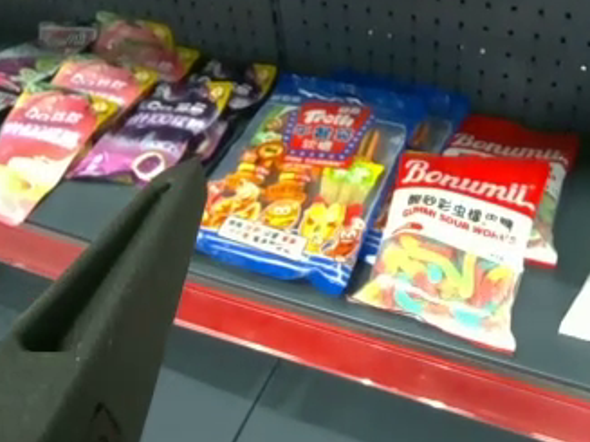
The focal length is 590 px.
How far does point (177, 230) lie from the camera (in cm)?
11.3

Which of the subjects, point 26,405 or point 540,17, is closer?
point 26,405

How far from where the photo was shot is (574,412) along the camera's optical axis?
0.387 m

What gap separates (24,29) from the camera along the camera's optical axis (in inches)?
33.84

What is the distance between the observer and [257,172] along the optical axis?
0.535 m

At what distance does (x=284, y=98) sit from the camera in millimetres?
607

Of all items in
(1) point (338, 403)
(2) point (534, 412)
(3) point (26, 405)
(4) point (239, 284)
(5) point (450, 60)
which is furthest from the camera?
(1) point (338, 403)

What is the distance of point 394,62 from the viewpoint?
24.50 inches

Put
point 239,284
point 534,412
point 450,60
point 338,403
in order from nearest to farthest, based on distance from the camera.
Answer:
1. point 534,412
2. point 239,284
3. point 450,60
4. point 338,403

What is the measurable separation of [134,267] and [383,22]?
551mm

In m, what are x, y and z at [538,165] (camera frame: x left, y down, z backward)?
(-0.211, -0.048, -0.488)

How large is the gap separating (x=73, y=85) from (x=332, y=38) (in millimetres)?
290

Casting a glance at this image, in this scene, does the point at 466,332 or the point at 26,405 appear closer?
the point at 26,405

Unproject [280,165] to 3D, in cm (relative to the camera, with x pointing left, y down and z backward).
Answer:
(1.1, -4.9, -53.8)

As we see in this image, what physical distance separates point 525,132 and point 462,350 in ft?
0.873

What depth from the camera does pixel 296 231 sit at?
47.9 centimetres

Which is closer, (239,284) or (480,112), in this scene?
(239,284)

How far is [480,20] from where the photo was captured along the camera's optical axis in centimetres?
54.3

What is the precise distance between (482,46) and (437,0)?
6.3 centimetres

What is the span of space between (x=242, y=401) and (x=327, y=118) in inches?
18.60

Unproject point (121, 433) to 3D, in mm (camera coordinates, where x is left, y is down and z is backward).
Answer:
(25, 31, -92)

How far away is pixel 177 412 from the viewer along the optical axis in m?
0.870

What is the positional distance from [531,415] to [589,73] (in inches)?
12.84
